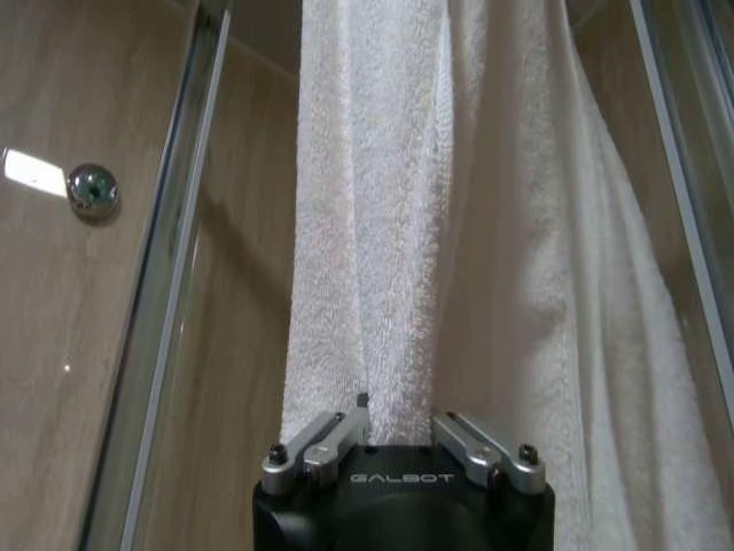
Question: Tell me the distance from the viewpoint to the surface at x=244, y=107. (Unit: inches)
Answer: 40.3

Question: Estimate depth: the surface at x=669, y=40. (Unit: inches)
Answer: 15.9

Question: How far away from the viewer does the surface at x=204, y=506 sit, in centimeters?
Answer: 79.8

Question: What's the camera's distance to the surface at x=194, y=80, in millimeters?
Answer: 521

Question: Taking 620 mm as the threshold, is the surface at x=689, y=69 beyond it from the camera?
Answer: No

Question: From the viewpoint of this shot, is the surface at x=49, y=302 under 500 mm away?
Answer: No

